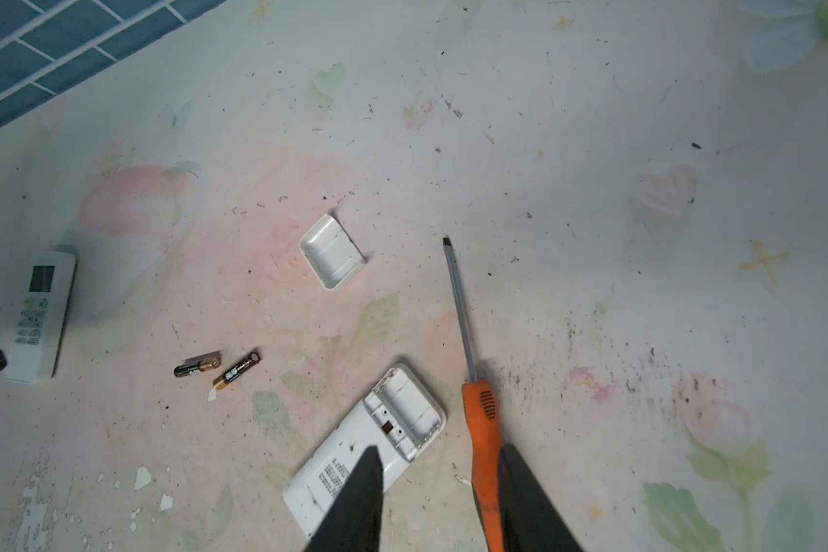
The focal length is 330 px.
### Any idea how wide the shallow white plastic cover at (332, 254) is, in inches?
Approximately 1.6 inches

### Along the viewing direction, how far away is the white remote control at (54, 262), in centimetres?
Approximately 35.8 centimetres

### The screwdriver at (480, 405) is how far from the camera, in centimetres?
Approximately 20.8 centimetres

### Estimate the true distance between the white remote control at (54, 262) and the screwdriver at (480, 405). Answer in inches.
Approximately 18.9 inches

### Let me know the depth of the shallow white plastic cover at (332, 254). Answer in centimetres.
Approximately 27.8 centimetres

